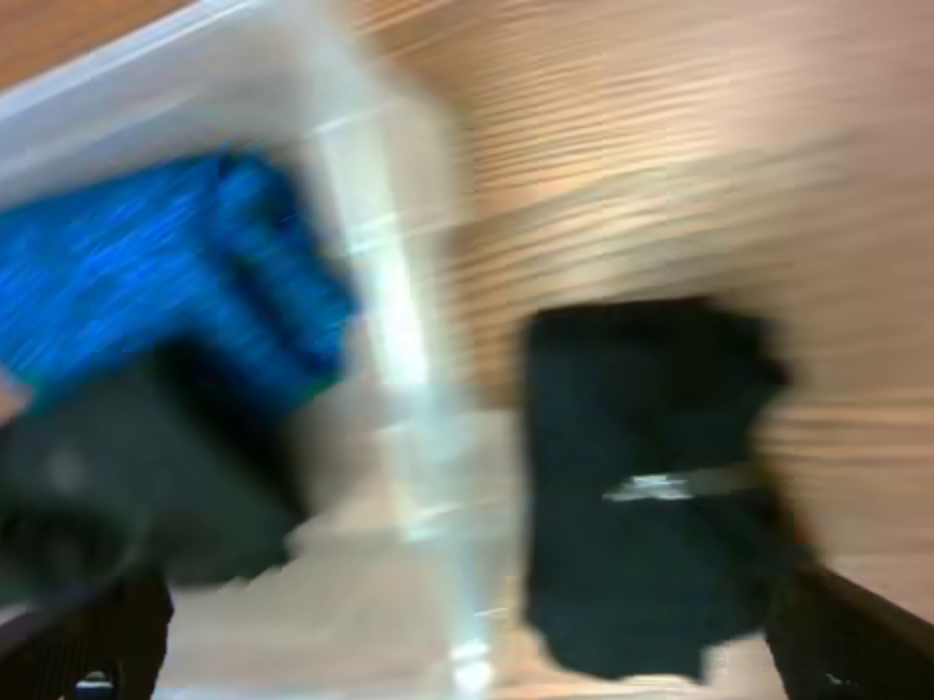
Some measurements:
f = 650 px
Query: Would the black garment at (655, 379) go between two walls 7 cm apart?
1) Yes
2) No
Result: 2
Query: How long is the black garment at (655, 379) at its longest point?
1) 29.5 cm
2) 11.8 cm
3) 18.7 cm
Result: 3
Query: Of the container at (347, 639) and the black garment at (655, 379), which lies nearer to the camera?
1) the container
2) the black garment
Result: 2
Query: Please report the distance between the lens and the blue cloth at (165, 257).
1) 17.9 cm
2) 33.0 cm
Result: 2
